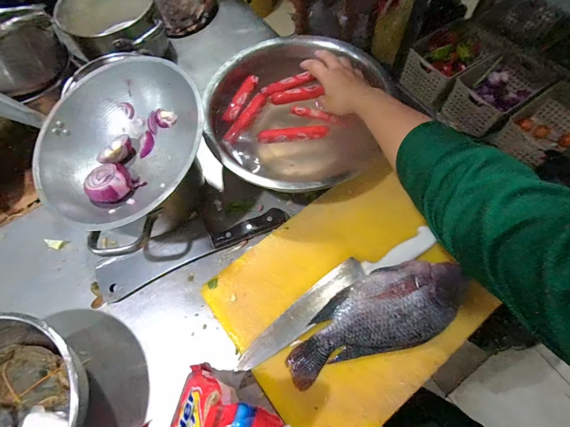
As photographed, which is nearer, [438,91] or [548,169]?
[548,169]

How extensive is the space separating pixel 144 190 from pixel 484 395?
4.675 ft

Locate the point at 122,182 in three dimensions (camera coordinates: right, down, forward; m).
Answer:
(-0.241, -0.046, 0.432)

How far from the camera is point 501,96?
1032 mm

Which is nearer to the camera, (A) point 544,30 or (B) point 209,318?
(B) point 209,318

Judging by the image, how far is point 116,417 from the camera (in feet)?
1.383

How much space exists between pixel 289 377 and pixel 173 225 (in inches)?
12.50

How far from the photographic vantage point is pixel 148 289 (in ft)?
1.612

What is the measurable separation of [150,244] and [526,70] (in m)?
1.234

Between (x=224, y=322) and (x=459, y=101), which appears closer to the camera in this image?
(x=224, y=322)

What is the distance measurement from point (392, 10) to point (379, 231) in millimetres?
866

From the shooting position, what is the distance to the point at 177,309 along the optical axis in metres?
0.477

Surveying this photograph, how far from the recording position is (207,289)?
0.457m

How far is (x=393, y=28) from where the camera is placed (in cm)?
97.3

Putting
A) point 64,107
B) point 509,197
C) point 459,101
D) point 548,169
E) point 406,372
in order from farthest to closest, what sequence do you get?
point 459,101
point 548,169
point 64,107
point 406,372
point 509,197

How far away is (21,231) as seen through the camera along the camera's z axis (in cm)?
55.2

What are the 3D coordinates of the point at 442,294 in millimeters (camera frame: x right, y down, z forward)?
(215, 110, 397)

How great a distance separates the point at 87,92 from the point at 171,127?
0.136 m

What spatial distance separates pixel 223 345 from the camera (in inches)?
17.61

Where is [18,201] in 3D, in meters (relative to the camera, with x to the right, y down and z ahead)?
(-0.541, -0.025, 0.590)

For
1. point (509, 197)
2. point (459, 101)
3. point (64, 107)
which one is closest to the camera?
point (509, 197)

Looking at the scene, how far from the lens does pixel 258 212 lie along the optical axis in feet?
1.752

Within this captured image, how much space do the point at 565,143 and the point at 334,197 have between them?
965mm
